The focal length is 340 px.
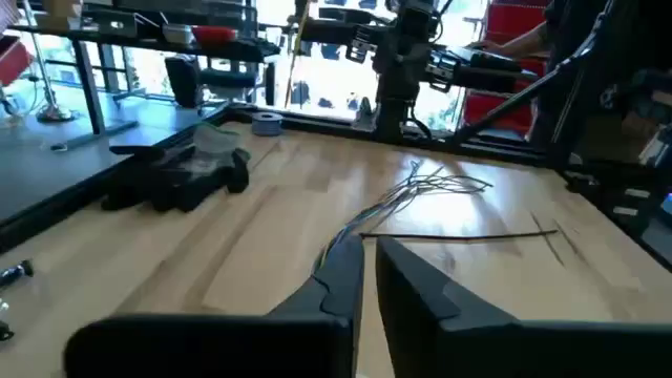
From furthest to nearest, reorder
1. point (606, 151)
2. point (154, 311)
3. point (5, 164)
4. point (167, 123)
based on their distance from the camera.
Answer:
1. point (167, 123)
2. point (5, 164)
3. point (606, 151)
4. point (154, 311)

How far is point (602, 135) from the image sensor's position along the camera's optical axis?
2.389 feet

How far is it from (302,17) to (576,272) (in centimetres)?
105.4

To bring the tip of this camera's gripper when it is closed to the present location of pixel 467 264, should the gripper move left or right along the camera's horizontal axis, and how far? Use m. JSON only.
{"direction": "right", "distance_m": 0.146}

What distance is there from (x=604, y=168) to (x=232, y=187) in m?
0.717

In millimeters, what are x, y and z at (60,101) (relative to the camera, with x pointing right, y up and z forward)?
(-2691, 883, 3245)

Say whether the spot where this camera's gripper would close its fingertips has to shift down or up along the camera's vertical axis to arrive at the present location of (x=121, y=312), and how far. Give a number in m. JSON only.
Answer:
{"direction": "down", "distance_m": 0.085}

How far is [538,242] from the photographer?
46.6 cm

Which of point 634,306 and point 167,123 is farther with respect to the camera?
point 167,123

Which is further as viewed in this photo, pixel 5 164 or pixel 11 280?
pixel 5 164

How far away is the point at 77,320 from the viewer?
28.0 centimetres

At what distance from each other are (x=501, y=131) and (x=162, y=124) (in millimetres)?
3016

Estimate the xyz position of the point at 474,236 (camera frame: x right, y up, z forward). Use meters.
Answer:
(0.183, -0.060, 0.458)

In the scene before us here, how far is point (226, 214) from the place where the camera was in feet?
1.462

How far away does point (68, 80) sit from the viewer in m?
3.354

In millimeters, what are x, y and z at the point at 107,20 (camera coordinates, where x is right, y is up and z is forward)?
(-1485, 1106, 2156)

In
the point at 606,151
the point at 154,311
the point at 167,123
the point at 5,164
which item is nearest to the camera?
the point at 154,311

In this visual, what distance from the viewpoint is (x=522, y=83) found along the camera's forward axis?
1055 millimetres

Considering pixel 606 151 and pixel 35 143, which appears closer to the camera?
pixel 606 151

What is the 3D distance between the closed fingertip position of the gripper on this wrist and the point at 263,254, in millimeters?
302

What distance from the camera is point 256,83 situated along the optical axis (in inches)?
119.95

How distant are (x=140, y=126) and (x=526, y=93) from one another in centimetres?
312.3

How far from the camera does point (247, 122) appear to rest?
0.791 m

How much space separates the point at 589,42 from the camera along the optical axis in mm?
626

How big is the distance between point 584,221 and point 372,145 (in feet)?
1.345

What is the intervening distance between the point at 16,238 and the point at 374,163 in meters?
0.516

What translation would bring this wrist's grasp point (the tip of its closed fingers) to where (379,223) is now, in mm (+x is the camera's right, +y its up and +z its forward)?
(45, -22, 350)
